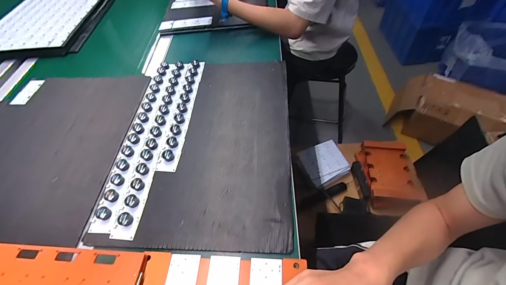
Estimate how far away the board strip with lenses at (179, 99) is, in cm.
57.6
